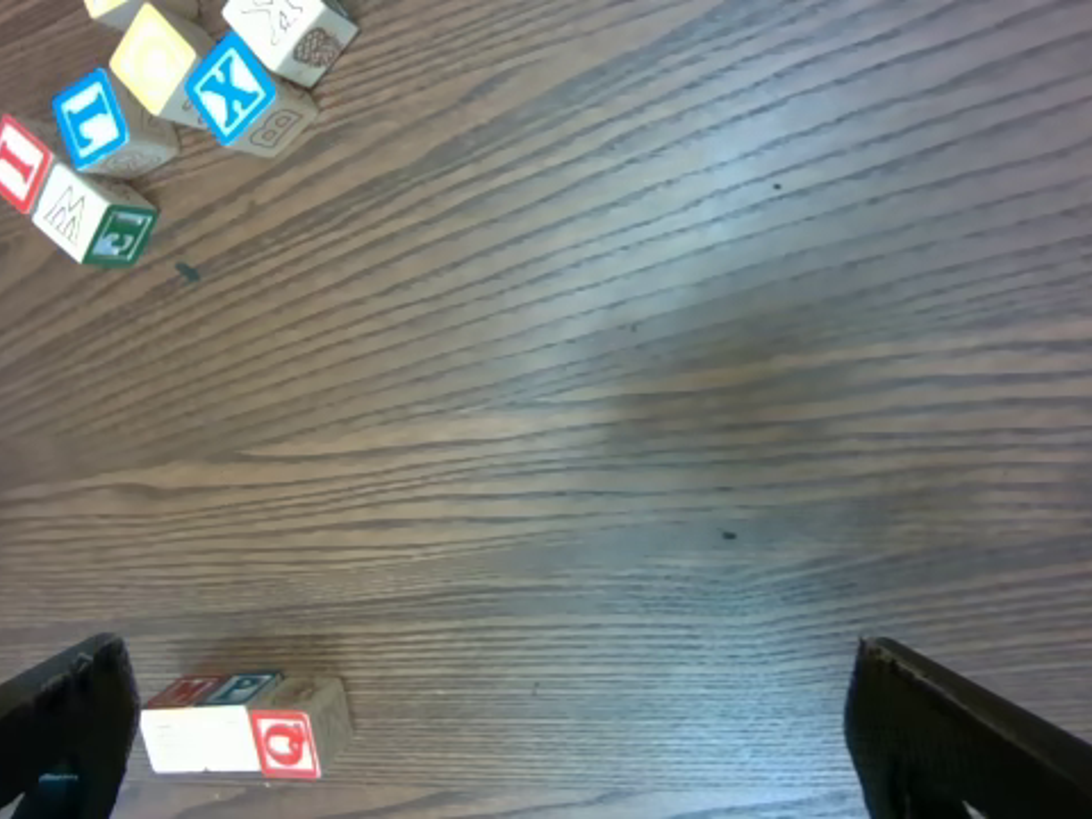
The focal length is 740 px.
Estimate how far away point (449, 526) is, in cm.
30.1
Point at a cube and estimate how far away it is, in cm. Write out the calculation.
Position in the image: (253, 105)
Edge pixels: (218, 137), (269, 75)
Size in the image = sqrt((269 - 218)^2 + (137 - 75)^2) = 80 px
Physical size: about 2.9 cm
Depth = focal length * physical size / size in the image = 740 * 2.9 / 80 = 26.8 cm
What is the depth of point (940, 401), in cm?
23.9
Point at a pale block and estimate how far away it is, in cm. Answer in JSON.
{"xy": [162, 48], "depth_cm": 27.1}
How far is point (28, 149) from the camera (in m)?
0.30
